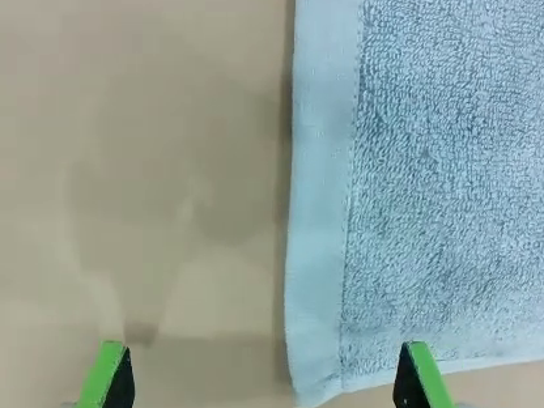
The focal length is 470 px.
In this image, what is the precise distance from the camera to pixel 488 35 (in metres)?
0.128

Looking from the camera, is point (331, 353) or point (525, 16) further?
point (331, 353)

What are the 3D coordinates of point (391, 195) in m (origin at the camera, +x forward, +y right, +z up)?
(0.143, 0.037, 0.003)

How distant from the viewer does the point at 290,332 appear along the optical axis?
0.157 m

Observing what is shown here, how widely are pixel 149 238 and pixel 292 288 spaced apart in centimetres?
4.8

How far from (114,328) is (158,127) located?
70 millimetres

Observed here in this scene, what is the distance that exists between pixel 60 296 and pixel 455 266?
13.4 centimetres

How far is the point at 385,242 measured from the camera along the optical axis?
0.149 meters

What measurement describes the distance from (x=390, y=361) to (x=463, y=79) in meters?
0.103

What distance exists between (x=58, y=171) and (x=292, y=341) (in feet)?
0.311

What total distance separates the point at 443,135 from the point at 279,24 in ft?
0.195

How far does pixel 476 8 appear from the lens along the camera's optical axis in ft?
0.409

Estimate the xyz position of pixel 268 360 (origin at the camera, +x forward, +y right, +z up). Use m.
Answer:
(0.160, -0.001, -0.055)

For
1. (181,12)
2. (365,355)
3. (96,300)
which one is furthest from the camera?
(365,355)

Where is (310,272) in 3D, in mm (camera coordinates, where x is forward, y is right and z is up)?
(149, 12, -22)

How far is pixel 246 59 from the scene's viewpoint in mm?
124

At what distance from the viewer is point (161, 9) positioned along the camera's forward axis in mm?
116

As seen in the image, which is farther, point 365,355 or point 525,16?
point 365,355

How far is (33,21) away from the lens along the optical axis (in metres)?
0.112

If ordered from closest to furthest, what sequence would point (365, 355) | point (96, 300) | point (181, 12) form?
point (181, 12), point (96, 300), point (365, 355)

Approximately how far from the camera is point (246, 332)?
0.508ft

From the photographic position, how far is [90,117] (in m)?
0.124
